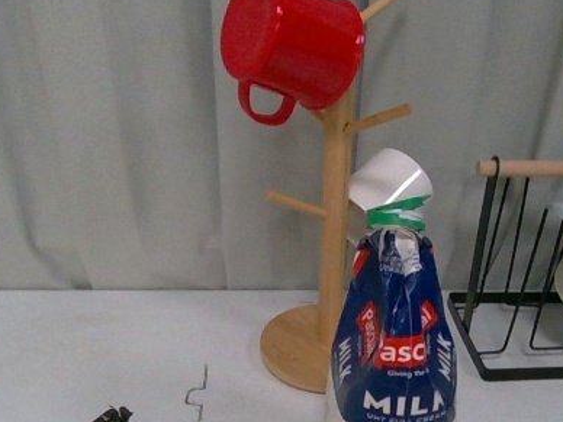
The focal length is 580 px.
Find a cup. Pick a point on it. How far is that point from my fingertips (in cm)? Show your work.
Where the fingertips would meet: at (355, 415), depth ≈ 10.2 cm
Cup: at (293, 41), depth ≈ 34.6 cm
Ahead = object depth - fingertip depth = 34.6 - 10.2 = 24.4 cm
Right of the fingertips ≈ -1.5 cm
Down from the fingertips ≈ -17.2 cm
Distance = √(ahead² + right² + down²) = √(24.4² + (-1.5)² + (-17.2)²) = 29.9 cm
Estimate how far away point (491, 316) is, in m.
0.59
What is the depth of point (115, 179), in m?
0.53
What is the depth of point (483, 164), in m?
0.47
